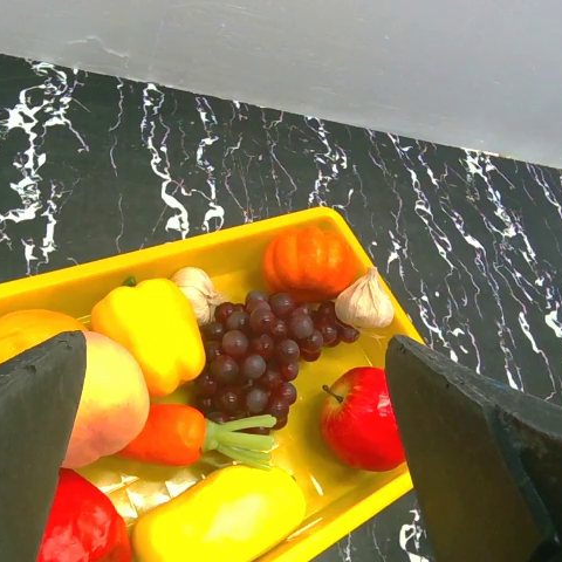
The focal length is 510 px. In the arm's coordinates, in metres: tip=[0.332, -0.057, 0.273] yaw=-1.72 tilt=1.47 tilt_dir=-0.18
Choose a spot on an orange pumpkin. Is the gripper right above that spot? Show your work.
Orange pumpkin: pixel (307, 261)
Spot straight below the gripper: (109, 503)
Error right in the image ≈ 0.128 m
Error up in the image ≈ 0.187 m
Image right, in the arm's axes = (cos(yaw), sin(yaw)) = (cos(-1.72), sin(-1.72)) = (-0.149, -0.989)
Image up, in the arm's axes = (-sin(yaw), cos(yaw)) = (0.989, -0.149)
Move = error right × image right + error up × image up = 0.128 × (-0.149, -0.989) + 0.187 × (0.989, -0.149) = (0.166, -0.154) m
Goal = tip + move = (0.332, -0.057) + (0.166, -0.154) = (0.498, -0.211) m
Length of the move = √(0.166² + (-0.154)²) = 0.226 m
Lined up (within 0.02 m)? 0.226 ≥ 0.02, so no
